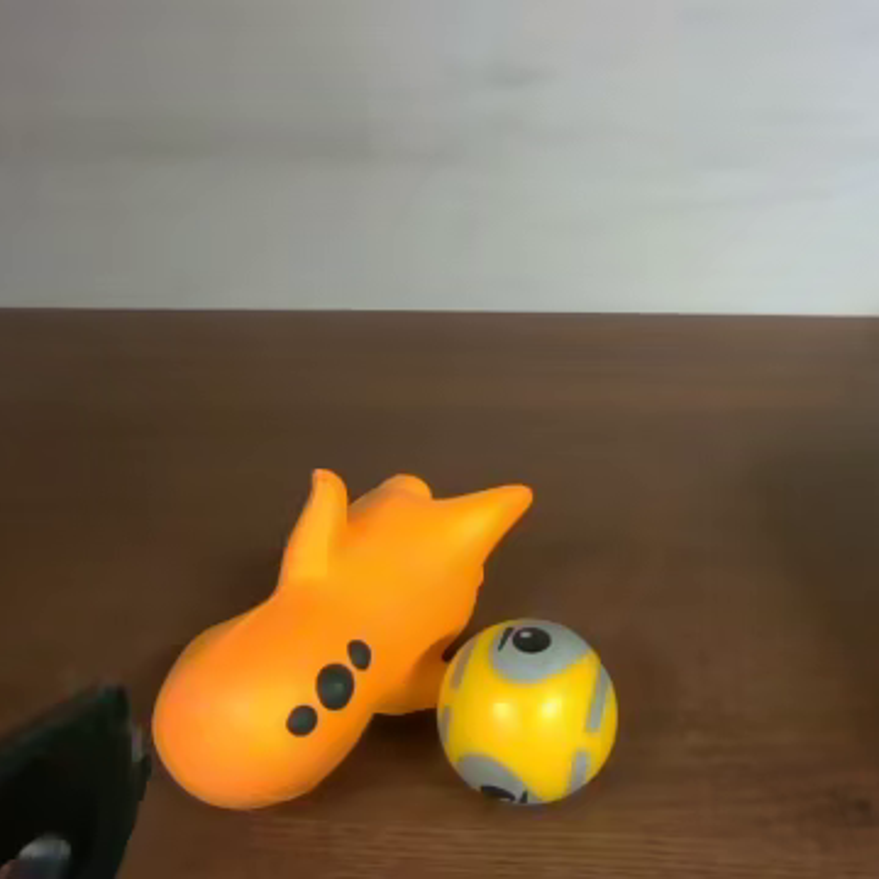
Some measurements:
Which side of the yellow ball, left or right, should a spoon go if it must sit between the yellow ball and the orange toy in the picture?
left

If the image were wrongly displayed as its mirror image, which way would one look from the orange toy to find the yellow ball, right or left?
left

